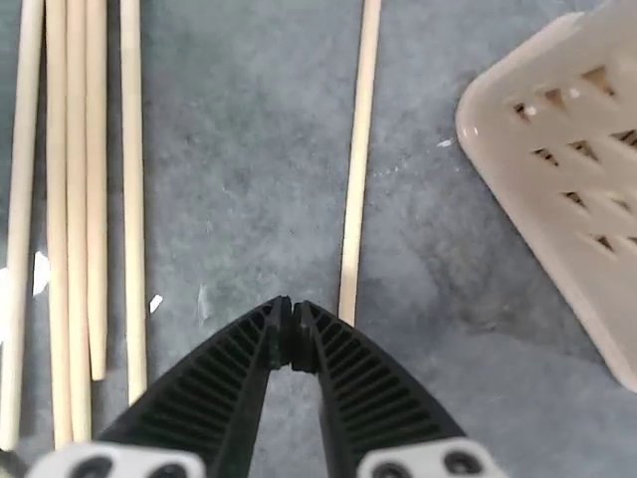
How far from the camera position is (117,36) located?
0.487 ft

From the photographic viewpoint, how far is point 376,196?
6.45 inches

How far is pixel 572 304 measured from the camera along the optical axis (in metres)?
0.172

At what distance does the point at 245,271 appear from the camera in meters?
0.158

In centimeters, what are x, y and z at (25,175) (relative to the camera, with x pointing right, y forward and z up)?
(-9.6, 14.2, 2.0)

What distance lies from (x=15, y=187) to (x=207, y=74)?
71mm

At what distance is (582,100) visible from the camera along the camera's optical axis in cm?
10.8

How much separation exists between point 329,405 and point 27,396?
0.384ft

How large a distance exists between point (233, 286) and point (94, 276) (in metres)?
0.045

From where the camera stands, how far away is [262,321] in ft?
0.400

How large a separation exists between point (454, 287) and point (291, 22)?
11.2 centimetres

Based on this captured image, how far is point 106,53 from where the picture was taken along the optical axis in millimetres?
147

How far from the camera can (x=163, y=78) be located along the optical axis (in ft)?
0.494

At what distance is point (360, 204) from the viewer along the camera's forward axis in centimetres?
16.0

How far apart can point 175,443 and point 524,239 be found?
0.464 ft

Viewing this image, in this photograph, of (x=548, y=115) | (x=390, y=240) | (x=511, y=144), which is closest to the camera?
(x=548, y=115)

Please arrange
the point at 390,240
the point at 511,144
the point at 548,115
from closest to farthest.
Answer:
the point at 548,115
the point at 511,144
the point at 390,240

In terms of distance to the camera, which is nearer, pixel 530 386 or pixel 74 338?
pixel 74 338

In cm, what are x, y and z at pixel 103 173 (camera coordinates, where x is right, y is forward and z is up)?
(-7.3, 14.6, 2.1)

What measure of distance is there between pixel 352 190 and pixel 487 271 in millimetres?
61

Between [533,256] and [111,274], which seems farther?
[533,256]

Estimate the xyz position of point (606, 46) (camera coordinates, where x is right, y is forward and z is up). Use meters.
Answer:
(0.060, 0.097, 0.042)

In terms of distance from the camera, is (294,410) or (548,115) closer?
(548,115)
